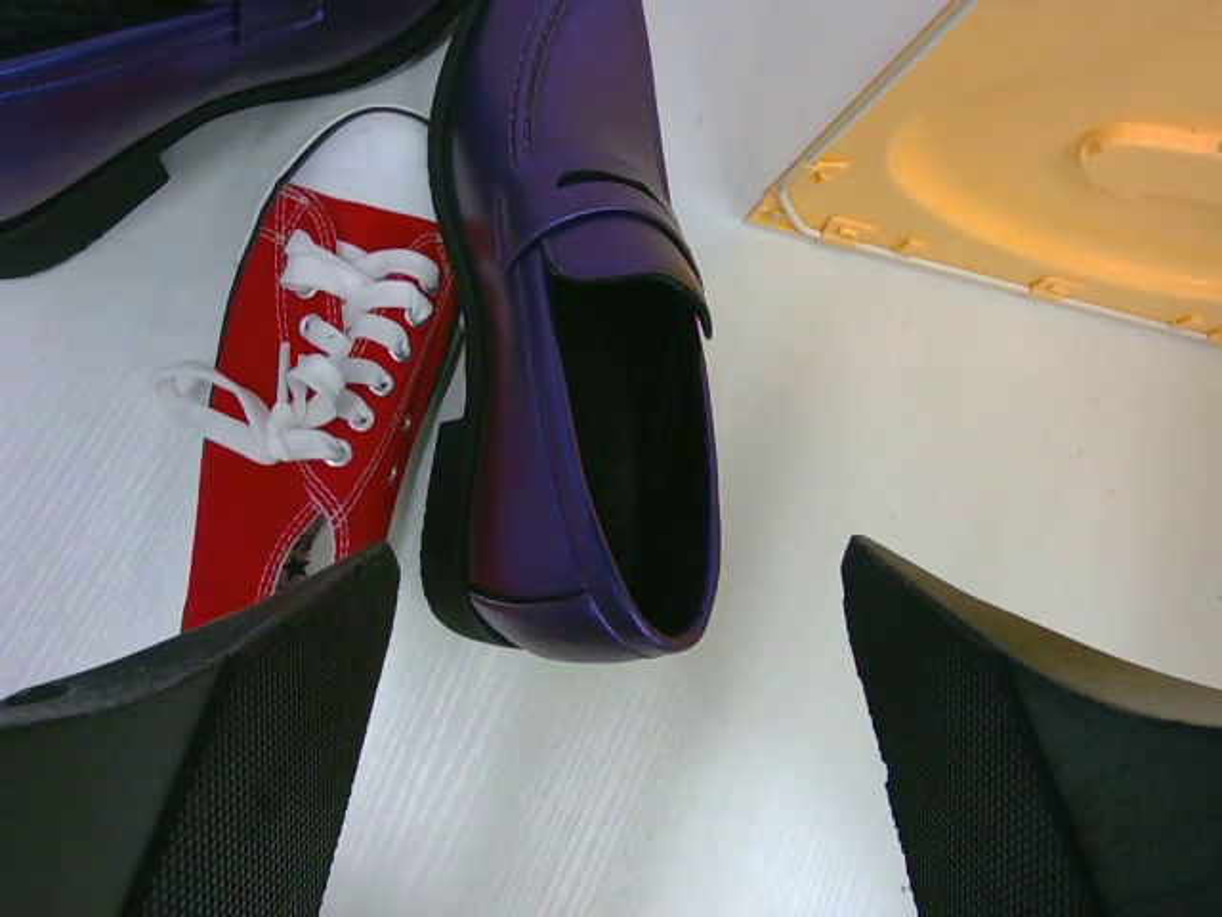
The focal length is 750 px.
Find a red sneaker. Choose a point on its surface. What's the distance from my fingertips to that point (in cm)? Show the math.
Where the fingertips would meet: at (613, 555), depth ≈ 14.9 cm
Red sneaker: at (337, 339), depth ≈ 26.9 cm
Ahead = object depth − fingertip depth = 26.9 − 14.9 = 12.0 cm
Right of the fingertips ≈ -10.1 cm
Down from the fingertips ≈ -6.3 cm
Straight-line distance = √(ahead² + right² + down²) = √(12.0² + (-10.1)² + (-6.3)²) = 16.9 cm
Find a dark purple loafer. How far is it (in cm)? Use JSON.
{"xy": [569, 549], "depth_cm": 22.5}
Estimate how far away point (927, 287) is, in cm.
39.6
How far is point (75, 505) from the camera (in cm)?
28.8
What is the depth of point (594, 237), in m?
0.234
